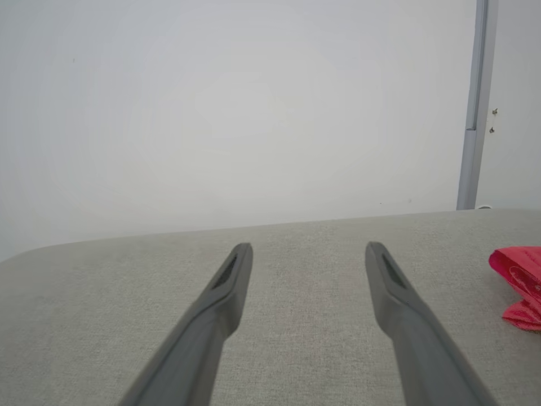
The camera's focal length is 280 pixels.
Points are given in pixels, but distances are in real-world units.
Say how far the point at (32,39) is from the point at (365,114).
approximately 68 cm
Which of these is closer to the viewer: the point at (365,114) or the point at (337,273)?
the point at (337,273)
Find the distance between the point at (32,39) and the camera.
approximately 57 cm
